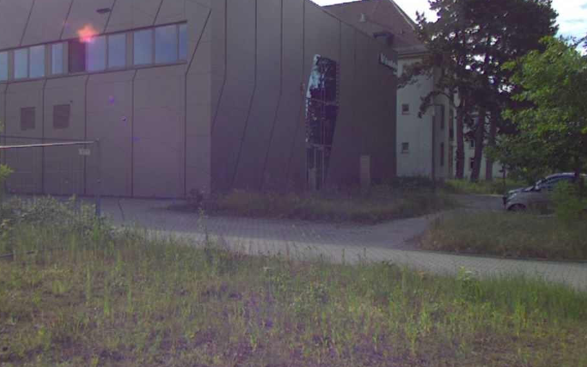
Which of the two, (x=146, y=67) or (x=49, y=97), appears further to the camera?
(x=49, y=97)

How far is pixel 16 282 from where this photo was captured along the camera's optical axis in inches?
296

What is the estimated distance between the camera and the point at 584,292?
8180 mm

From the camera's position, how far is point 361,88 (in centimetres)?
4219

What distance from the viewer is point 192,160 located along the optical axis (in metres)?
25.5

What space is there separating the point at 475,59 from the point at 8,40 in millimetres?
37017

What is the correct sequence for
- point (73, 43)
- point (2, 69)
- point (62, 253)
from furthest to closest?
point (2, 69) → point (73, 43) → point (62, 253)

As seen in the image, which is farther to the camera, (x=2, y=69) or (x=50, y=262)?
(x=2, y=69)

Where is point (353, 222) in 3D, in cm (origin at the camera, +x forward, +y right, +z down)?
(1782, 153, 101)

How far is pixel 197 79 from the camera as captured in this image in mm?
25429

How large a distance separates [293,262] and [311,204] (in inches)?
396

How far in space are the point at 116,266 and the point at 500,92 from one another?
56262 millimetres

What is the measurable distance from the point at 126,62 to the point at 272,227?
14.2 metres

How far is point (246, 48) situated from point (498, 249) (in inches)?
684

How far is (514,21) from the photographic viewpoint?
55218 mm

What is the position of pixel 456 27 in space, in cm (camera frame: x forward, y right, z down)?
(5421, 1244, -1188)

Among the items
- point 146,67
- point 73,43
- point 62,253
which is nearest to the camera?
point 62,253

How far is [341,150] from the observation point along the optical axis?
3880 cm

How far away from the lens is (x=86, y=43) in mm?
27891

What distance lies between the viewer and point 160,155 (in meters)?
26.1

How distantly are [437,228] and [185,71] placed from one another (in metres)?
14.8

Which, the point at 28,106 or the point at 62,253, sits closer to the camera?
the point at 62,253

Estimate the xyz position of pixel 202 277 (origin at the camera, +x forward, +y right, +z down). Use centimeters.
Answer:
(826, -118, 117)
